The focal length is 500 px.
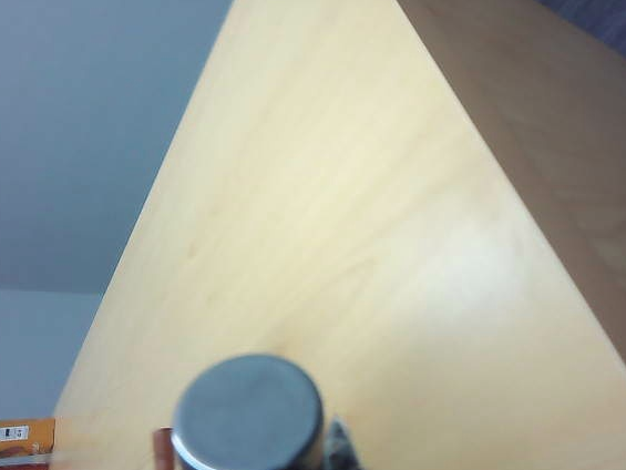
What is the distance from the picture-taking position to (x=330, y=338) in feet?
1.043

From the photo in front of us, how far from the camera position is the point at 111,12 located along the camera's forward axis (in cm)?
146.1

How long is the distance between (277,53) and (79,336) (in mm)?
2364

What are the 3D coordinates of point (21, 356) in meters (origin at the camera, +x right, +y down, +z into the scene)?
(-1.281, 0.534, 2.262)

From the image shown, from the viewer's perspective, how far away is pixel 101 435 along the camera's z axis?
83.3 centimetres

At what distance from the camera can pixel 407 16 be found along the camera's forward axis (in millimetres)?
299

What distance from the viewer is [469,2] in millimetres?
361

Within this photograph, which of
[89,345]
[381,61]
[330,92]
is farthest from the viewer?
[89,345]

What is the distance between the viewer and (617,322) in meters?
0.183

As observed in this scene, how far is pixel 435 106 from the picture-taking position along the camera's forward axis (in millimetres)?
265

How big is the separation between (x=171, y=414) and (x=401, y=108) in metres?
0.432

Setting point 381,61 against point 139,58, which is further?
point 139,58

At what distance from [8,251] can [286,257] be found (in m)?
2.212

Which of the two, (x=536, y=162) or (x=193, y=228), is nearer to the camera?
(x=536, y=162)

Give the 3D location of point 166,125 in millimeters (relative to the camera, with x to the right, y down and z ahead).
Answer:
(-529, -395, 1847)

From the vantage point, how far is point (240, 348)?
428mm

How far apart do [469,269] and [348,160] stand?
0.127m

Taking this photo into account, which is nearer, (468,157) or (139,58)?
(468,157)

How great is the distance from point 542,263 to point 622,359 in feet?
0.149

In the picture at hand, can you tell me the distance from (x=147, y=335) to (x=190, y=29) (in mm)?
1192

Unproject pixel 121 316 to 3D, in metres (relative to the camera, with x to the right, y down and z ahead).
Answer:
(-0.308, 0.131, 0.823)

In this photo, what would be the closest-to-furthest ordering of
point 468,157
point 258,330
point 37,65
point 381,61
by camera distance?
1. point 468,157
2. point 381,61
3. point 258,330
4. point 37,65

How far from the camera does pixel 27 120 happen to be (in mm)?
1678
